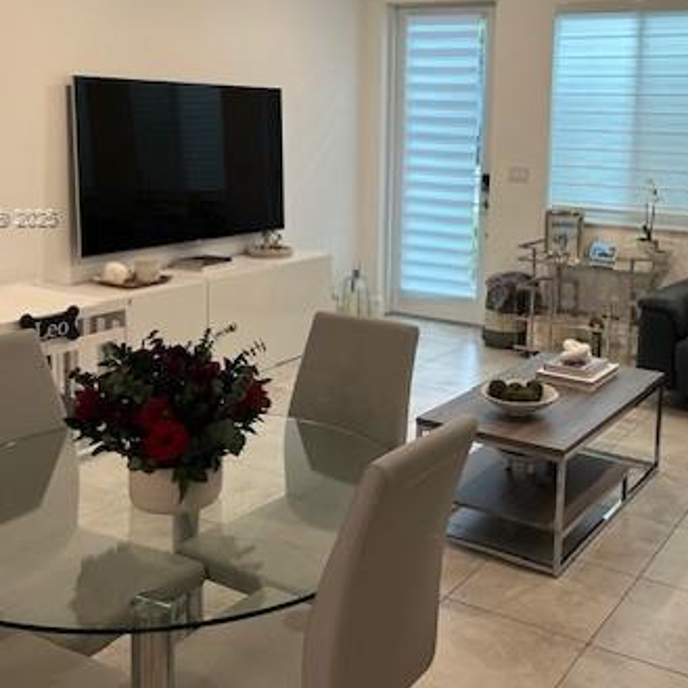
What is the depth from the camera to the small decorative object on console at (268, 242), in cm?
569.9
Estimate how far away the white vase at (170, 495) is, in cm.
204.5
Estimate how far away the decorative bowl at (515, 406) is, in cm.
336.1
